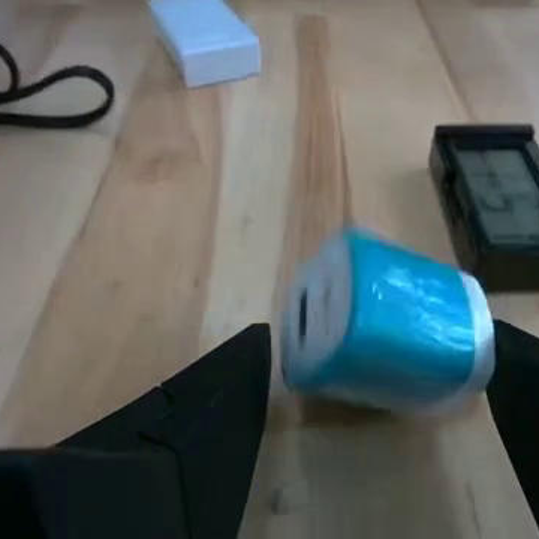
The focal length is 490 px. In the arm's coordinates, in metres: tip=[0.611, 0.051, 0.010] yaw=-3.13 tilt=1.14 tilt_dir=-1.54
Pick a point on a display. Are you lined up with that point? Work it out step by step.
Display: at (509, 202)
Going straight down, the gripper lands at: (389, 349)
Gap right in the picture ~ 0.039 m
Gap up in the picture ~ 0.052 m
Picture right, in the arm's axes = (cos(yaw), sin(yaw)) = (cos(-3.13), sin(-3.13)) = (-1.000, -0.012)
Picture up, in the arm's axes = (-sin(yaw), cos(yaw)) = (0.012, -1.000)
Move = gap right * picture right + gap up * picture up = 0.039 * (-1.000, -0.012) + 0.052 * (0.012, -1.000) = (-0.038, -0.052) m
Target = tip + move = (0.611, 0.051) + (-0.038, -0.052) = (0.573, -0.001) m
Distance to move = sqrt((-0.038)**2 + (-0.052)**2) = 0.064 m
Lined up (within 0.02 m)? 0.064 >= 0.02, so no
